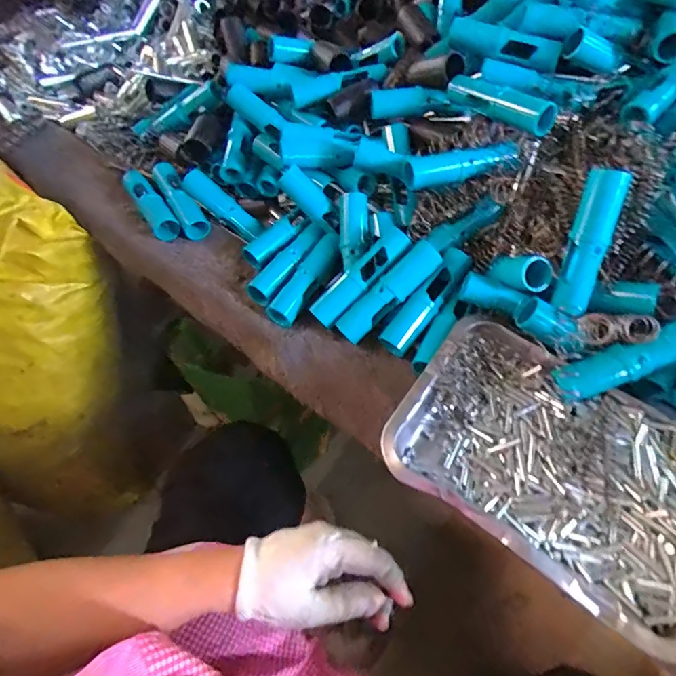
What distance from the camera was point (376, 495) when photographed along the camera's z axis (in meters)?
1.03

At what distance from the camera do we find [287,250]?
1.667 ft

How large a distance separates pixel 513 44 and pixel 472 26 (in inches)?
1.93

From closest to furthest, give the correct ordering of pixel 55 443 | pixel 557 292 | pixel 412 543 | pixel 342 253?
pixel 557 292
pixel 342 253
pixel 55 443
pixel 412 543

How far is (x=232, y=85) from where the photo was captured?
555 millimetres

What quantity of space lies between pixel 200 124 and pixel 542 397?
52.0 centimetres

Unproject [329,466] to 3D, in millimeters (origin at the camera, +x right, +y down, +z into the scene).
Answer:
(-17, 279, 1010)

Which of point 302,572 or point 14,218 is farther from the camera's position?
point 14,218

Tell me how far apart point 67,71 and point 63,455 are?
2.195 feet

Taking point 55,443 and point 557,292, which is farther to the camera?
point 55,443

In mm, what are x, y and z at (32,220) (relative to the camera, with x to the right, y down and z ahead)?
(-355, -137, 543)

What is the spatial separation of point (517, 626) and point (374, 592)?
0.77 m

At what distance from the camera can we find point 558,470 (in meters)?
0.37

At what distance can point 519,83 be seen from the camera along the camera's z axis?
50.7 centimetres

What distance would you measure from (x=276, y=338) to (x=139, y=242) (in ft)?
0.77

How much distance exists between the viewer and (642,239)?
0.41 metres

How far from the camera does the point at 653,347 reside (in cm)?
36.9

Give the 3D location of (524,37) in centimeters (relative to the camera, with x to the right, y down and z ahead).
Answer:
(20.2, -32.6, 49.7)

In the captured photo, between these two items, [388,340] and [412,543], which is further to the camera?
[412,543]

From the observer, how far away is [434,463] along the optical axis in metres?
0.39

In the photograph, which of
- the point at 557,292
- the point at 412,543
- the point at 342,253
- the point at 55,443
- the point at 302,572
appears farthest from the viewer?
the point at 412,543

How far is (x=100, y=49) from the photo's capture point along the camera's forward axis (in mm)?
810

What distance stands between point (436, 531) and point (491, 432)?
28.13 inches
